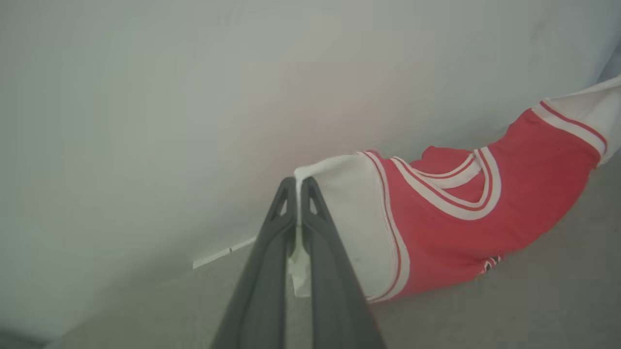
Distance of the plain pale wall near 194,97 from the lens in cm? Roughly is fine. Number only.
35
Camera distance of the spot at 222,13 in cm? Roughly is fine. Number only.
31
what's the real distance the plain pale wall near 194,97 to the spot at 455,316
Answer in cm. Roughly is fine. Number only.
42
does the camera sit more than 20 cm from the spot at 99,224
Yes
